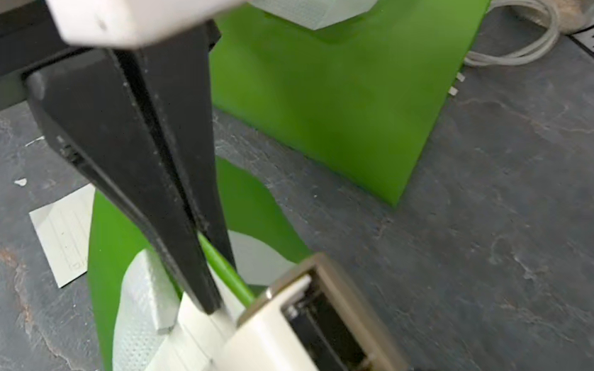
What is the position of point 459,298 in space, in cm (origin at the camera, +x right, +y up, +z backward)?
(11.7, -7.5, -38.3)

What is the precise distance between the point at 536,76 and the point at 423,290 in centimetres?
25.9

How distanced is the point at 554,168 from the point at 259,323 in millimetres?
424

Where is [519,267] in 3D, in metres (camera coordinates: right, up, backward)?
(0.167, -0.056, -0.400)

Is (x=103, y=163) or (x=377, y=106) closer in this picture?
(x=103, y=163)

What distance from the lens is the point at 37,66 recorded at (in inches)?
4.02

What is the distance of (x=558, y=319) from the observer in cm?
38.2

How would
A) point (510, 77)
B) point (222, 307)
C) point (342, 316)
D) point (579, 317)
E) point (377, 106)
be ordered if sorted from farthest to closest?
1. point (510, 77)
2. point (579, 317)
3. point (377, 106)
4. point (222, 307)
5. point (342, 316)

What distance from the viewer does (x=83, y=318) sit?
0.347 metres

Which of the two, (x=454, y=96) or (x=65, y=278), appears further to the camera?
(x=454, y=96)

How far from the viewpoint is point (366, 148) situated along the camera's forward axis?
368 millimetres

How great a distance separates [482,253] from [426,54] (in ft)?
0.531

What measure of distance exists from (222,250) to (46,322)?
0.272m

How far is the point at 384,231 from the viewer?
40.4 cm

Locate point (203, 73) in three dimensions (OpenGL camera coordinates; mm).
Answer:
(-26, 28, -124)

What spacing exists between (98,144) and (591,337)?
382 mm

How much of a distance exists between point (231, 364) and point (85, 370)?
0.279 metres

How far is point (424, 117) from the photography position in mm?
341

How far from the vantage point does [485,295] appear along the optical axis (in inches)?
15.18

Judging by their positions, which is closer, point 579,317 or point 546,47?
point 579,317

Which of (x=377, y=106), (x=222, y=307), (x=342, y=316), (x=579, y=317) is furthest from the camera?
(x=579, y=317)

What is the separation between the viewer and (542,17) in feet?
1.658

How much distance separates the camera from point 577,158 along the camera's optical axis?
0.458m
